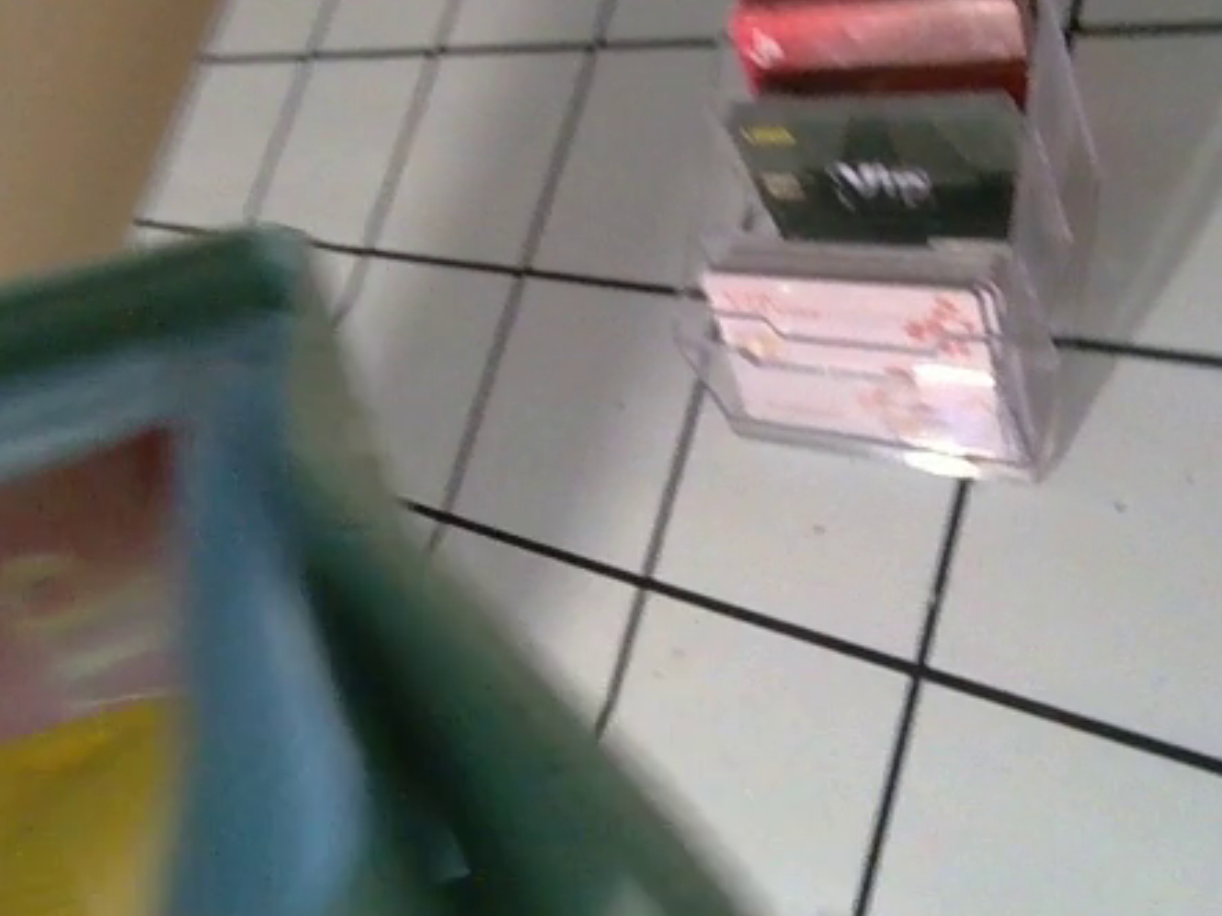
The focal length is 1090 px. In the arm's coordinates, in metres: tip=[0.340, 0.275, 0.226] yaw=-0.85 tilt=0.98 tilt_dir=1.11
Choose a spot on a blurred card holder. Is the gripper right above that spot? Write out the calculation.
Blurred card holder: at (268, 586)
Where the gripper would land: (762, 750)
Error right in the picture ≈ -0.023 m
Error up in the picture ≈ 0.011 m
Picture right, in the arm's axes = (cos(yaw), sin(yaw)) = (cos(-0.85), sin(-0.85)) = (0.660, -0.751)
Picture up, in the arm's axes = (-sin(yaw), cos(yaw)) = (0.751, 0.660)
Move = error right · picture right + error up · picture up = -0.023 · (0.660, -0.751) + 0.011 · (0.751, 0.660) = (-0.007, 0.025) m
Target = tip + move = (0.340, 0.275) + (-0.007, 0.025) = (0.333, 0.300) m
Length of the move = √((-0.007)² + 0.025²) = 0.026 m
Lined up (within 0.02 m)? 0.026 ≥ 0.02, so no
